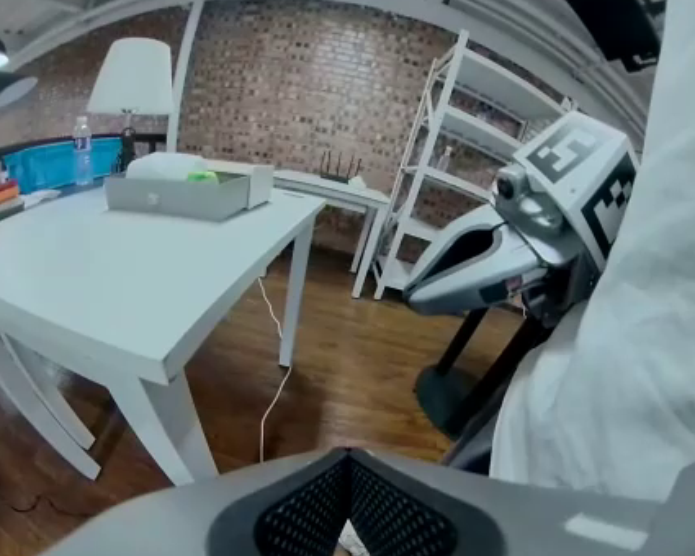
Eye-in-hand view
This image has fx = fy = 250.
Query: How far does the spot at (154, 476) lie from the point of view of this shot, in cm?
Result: That's 49.8 cm.
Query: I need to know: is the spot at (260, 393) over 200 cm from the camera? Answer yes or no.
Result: No
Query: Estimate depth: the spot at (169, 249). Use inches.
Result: Roughly 9.7 in from the viewpoint.
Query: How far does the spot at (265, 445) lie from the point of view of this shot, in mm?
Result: Roughly 731 mm from the viewpoint.
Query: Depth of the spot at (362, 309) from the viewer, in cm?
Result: That's 175.0 cm.
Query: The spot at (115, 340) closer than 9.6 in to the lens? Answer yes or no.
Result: Yes
